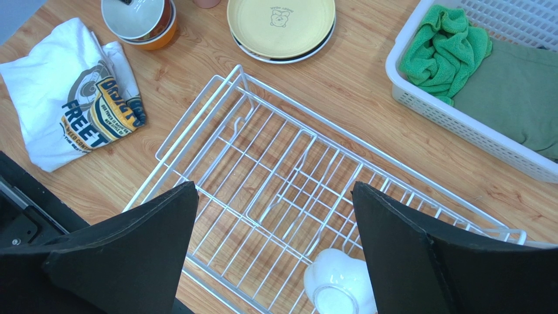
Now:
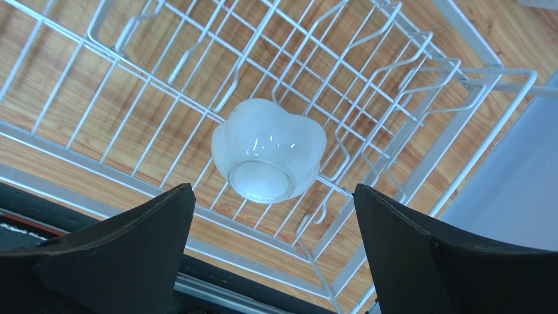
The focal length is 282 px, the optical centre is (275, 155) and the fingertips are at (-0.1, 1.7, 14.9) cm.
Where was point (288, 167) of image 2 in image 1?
[352, 293]
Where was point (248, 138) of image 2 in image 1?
[326, 273]
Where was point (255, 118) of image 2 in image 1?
[331, 261]
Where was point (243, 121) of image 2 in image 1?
[323, 262]
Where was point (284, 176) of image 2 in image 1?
[349, 299]
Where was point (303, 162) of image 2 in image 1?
[362, 291]
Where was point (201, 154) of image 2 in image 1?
[296, 290]
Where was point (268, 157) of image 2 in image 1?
[339, 285]
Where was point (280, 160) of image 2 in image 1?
[347, 288]
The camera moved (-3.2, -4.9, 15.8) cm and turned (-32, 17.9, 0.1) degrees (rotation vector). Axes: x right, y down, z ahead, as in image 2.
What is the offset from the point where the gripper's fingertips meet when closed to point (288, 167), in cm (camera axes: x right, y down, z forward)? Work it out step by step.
Same point in image 1: (352, 293)
Lens distortion: small
With the camera's turn undone = (352, 293) rotated by (32, -17.9, -0.1) degrees = (257, 123)
Disparity in y = 123 - 167 = -44 px
Pixels from centre = 123 - 155 = -32 px
Depth = (focal length * move down - pixels from centre * move ahead) / disparity = (282 * (-4.9) - (-32) * 15.8) / (-44) = (-1381.8 - (-505.6)) / (-44) = -876.2 / (-44) = 19.9 cm
Right of the camera = (x - centre x) * depth / focal length = (288 - 275) * 19.9 / 282 = 0.9 cm
Down from the camera = (y - centre y) * depth / focal length = (167 - 155) * 19.9 / 282 = 0.8 cm
From the fingertips = (right, down, depth) - fingertips = (0.9, 0.8, 19.9) - (-0.1, 1.7, 14.9) = (1.0, -0.9, 5.0) cm
Would closing now pinch that exact spot? no
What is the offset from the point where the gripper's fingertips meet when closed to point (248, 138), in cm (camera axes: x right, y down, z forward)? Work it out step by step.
Same point in image 1: (326, 273)
Lens distortion: small
With the camera's turn undone = (326, 273) rotated by (32, -17.9, -0.1) degrees = (234, 107)
Disparity in y = 107 - 138 = -31 px
Pixels from centre = 107 - 155 = -48 px
Depth = (focal length * move down - pixels from centre * move ahead) / disparity = (282 * (-4.9) - (-48) * 15.8) / (-31) = (-1381.8 - (-758.4)) / (-31) = -623.4 / (-31) = 20.1 cm
Right of the camera = (x - centre x) * depth / focal length = (248 - 275) * 20.1 / 282 = -1.9 cm
Down from the camera = (y - centre y) * depth / focal length = (138 - 155) * 20.1 / 282 = -1.2 cm
From the fingertips = (right, down, depth) - fingertips = (-1.9, -1.2, 20.1) - (-0.1, 1.7, 14.9) = (-1.8, -2.9, 5.2) cm
Would closing now pinch that exact spot? no
